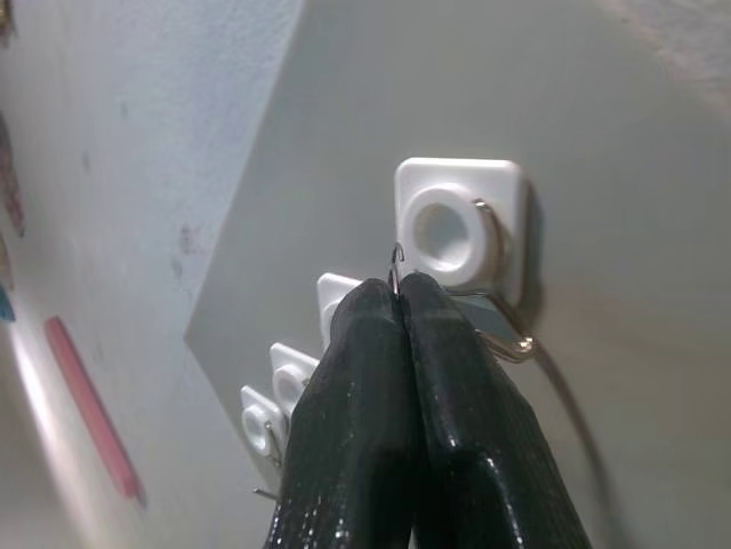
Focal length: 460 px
- camera-to-point at 101,323 distance: 18.6 inches
- distance from camera to the point at 609,512: 5.1 inches
- distance between the point at 513,211 and the point at 585,378: 1.9 inches
- depth reading for the point at 127,504: 24.7 inches
- the point at 585,378 distance from lens: 4.7 inches
- the point at 176,231 vs the point at 572,281 closest: The point at 572,281
- depth reading for the point at 513,211: 4.5 inches
- measured distance the point at 609,512 to the point at 127,504: 26.7 inches
